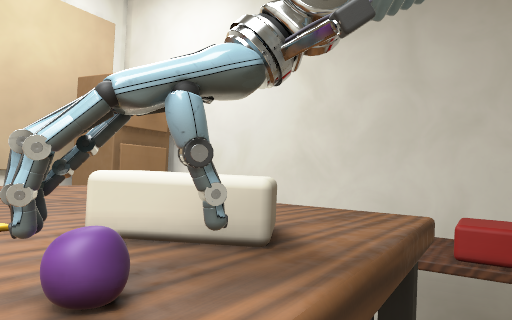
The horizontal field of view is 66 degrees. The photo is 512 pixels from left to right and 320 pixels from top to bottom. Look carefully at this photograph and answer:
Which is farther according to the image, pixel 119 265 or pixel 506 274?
pixel 506 274

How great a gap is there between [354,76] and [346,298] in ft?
7.664

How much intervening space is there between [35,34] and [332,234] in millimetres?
2961

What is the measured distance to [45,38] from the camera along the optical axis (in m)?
2.908

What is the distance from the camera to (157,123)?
9.816 ft

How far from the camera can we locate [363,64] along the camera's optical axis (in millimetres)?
2507

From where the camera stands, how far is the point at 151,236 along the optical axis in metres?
0.513

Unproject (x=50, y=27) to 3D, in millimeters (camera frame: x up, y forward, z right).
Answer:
(983, 2939, -1525)

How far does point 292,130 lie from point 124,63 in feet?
5.953

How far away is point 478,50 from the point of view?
219.1 cm

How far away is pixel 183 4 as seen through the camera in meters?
3.277

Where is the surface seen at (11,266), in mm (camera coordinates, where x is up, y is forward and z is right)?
(-99, 366, -226)

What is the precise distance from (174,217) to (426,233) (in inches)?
23.66

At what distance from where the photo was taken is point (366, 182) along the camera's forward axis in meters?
2.463

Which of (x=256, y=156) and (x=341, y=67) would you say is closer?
(x=341, y=67)

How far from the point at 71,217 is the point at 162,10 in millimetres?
3058

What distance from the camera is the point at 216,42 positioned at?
10.138ft

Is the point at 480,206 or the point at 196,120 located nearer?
the point at 196,120

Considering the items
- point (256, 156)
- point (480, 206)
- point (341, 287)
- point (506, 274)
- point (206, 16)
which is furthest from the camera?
point (206, 16)

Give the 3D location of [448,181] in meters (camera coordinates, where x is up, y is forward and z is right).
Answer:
(-0.121, 2.235, 1.087)

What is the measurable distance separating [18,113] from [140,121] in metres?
0.829

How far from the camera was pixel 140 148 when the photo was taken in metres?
2.851

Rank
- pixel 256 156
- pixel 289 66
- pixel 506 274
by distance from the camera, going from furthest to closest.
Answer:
pixel 256 156
pixel 506 274
pixel 289 66
